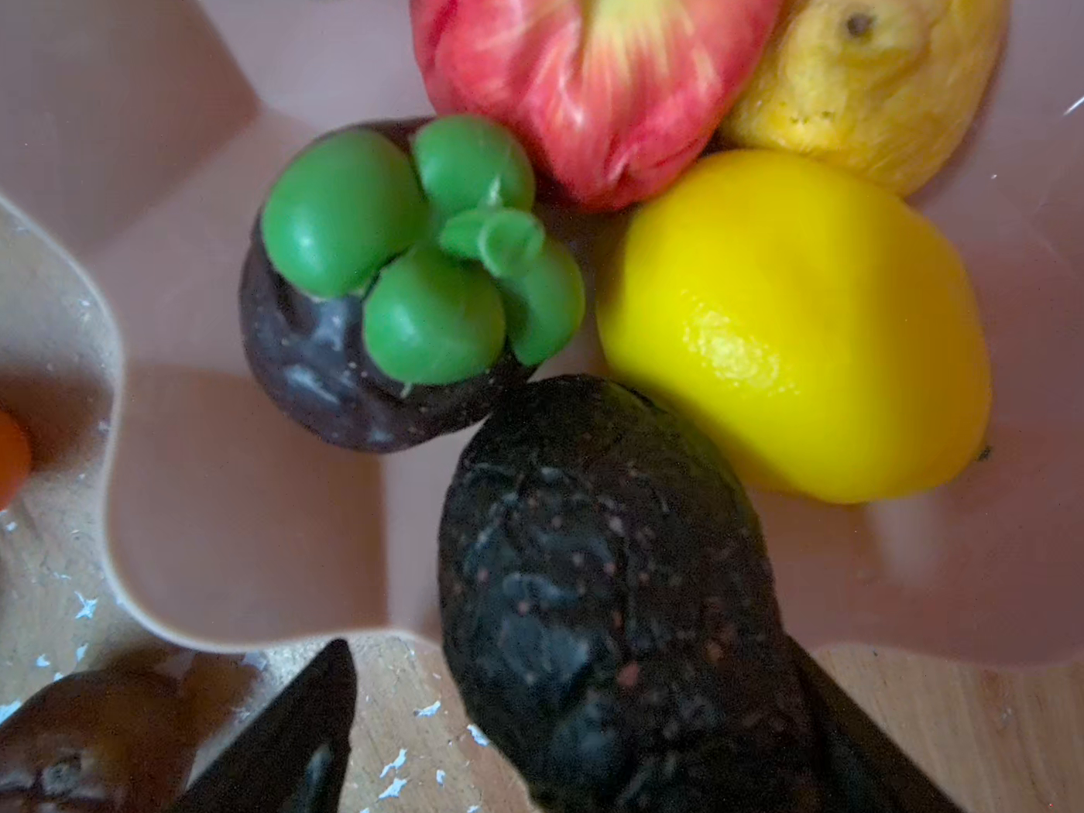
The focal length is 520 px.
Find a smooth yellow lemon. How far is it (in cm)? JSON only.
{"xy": [790, 312], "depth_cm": 9.1}
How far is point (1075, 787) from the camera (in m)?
0.196
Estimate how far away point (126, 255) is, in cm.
10.5
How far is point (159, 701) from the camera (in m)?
0.155
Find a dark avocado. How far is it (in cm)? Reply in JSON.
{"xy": [619, 654], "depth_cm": 6.1}
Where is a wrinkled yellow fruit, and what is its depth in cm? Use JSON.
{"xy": [867, 86], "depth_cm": 9.8}
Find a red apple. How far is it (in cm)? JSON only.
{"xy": [588, 28], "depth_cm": 8.2}
